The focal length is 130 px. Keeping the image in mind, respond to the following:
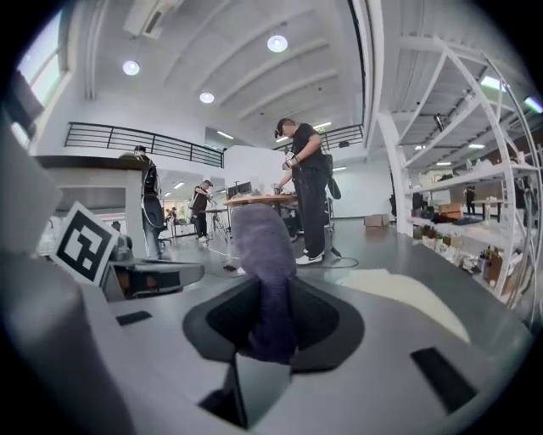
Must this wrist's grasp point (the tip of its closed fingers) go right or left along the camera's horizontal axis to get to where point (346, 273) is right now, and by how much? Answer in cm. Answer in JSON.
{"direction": "right", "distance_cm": 67.7}

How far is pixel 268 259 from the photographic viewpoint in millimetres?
107

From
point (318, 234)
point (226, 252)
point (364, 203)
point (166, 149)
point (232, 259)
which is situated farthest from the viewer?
point (364, 203)

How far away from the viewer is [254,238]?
0.116 m

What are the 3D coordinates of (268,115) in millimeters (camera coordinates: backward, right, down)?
(-5741, -201, -5128)

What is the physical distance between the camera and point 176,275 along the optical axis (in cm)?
13.5

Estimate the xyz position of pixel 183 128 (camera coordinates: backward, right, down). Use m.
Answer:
(-4.113, -3.683, -3.512)

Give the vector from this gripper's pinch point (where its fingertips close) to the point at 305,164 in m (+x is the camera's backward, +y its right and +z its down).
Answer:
(-1.091, 0.328, -0.535)

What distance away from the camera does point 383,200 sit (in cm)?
417.6

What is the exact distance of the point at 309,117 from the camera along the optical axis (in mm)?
5935

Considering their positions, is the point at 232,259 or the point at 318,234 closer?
the point at 318,234

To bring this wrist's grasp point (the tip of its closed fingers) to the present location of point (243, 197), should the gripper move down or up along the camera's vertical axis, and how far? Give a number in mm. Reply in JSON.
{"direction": "up", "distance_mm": 213}

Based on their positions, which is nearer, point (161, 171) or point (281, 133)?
point (281, 133)

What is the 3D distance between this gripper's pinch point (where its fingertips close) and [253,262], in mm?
14

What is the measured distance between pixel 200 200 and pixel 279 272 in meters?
3.559

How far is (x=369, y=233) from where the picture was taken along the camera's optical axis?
7.355 ft

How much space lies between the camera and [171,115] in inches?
143.32

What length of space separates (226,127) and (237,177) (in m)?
3.172

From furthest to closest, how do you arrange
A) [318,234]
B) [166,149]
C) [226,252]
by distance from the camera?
[166,149], [226,252], [318,234]

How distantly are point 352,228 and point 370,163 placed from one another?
11.567 ft

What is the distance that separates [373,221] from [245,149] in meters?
4.889

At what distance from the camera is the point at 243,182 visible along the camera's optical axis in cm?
482.4

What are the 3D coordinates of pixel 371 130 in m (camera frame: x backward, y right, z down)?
(-2.517, 2.600, -2.180)

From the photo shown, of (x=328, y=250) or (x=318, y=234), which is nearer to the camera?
(x=318, y=234)

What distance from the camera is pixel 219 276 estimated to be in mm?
1127

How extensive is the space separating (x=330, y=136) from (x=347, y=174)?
1.771 meters

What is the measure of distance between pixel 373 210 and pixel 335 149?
113.25 inches
